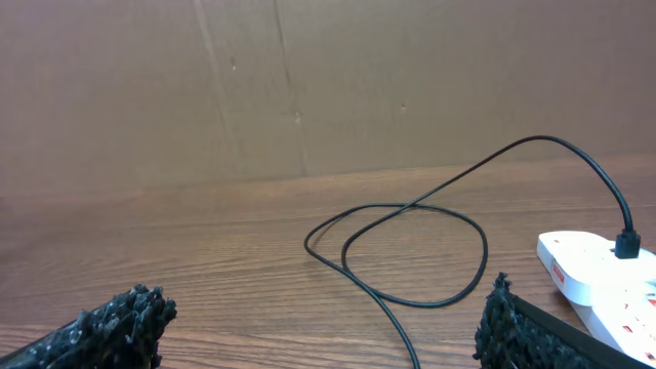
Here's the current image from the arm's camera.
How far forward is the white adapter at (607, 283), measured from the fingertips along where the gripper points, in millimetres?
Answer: 129 millimetres.
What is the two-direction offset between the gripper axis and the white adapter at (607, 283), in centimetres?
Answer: Move the gripper 21.7 centimetres to the right and 10.5 centimetres down.
